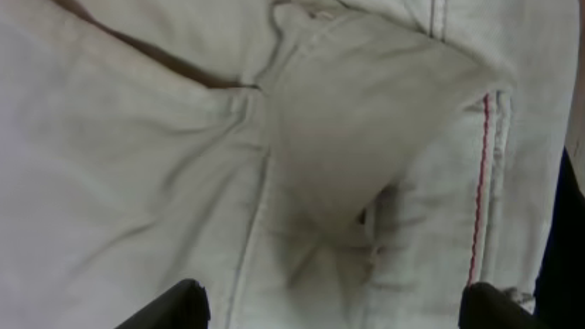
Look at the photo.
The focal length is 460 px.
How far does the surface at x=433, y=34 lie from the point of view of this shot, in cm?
11.9 centimeters
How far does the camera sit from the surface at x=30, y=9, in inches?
5.5 inches
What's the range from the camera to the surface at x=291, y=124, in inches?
5.1 inches
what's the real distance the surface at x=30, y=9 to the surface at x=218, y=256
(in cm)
9.3 centimeters
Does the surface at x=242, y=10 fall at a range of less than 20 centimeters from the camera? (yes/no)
Yes
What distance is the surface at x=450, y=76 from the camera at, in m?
0.116 meters
